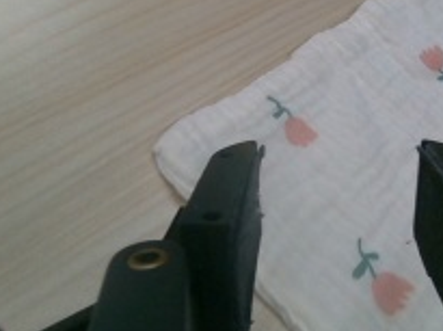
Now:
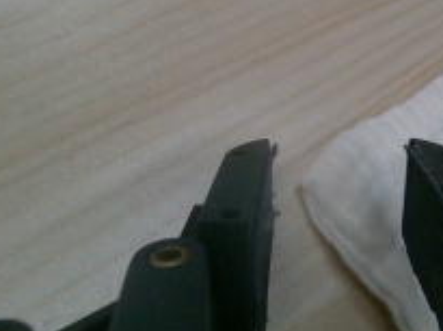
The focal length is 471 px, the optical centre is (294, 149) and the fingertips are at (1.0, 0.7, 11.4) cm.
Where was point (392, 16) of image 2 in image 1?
[231, 37]
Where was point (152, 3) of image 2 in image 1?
[54, 44]
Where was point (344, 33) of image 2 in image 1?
[194, 52]
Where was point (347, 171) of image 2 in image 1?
[183, 139]
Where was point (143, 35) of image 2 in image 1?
[47, 66]
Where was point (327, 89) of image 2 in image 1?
[177, 90]
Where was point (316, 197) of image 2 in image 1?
[163, 158]
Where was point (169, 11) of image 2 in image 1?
[66, 49]
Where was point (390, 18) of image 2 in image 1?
[229, 39]
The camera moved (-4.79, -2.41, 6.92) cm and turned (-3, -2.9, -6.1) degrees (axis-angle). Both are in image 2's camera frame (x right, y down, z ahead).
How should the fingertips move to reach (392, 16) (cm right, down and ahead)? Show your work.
Match in image 1: (231, 37)
Lens distortion: small
With the camera's turn undone = (231, 37) rotated by (3, 2.9, 6.1) degrees = (268, 6)
Disparity in x = 268 - 392 = -124 px
Pixels from centre = 268 - 294 = -26 px
Depth = (focal length × move right - pixels from centre × move ahead) / disparity = (471 × (-4.79) - (-26) × 6.92) / (-124) = (-2256.09 - (-179.92)) / (-124) = -2076.17 / (-124) = 16.7 cm
Right of the camera = (x - centre x) × depth / focal length = (392 - 294) × 16.7 / 471 = 3.5 cm
Down from the camera = (y - centre y) × depth / focal length = (16 - 149) × 16.7 / 471 = -4.7 cm
Offset = (right, down, depth) - fingertips = (3.5, -4.7, 16.7) - (1.0, 0.7, 11.4) = (2.5, -5.4, 5.3) cm
Would the fingertips close on that exact spot? no
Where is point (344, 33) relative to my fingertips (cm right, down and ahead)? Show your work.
Match in image 1: (194, 52)
Lens distortion: small
With the camera's turn undone = (194, 52) rotated by (3, 2.9, 6.1) degrees = (230, 18)
Disparity in x = 230 - 344 = -114 px
Pixels from centre = 230 - 294 = -64 px
Depth = (focal length × move right - pixels from centre × move ahead) / disparity = (471 × (-4.79) - (-64) × 6.92) / (-114) = (-2256.09 - (-442.88)) / (-114) = -1813.21 / (-114) = 15.9 cm
Right of the camera = (x - centre x) × depth / focal length = (344 - 294) × 15.9 / 471 = 1.7 cm
Down from the camera = (y - centre y) × depth / focal length = (33 - 149) × 15.9 / 471 = -3.9 cm
Offset = (right, down, depth) - fingertips = (1.7, -3.9, 15.9) - (1.0, 0.7, 11.4) = (0.7, -4.6, 4.5) cm
Would the fingertips close on that exact spot? no
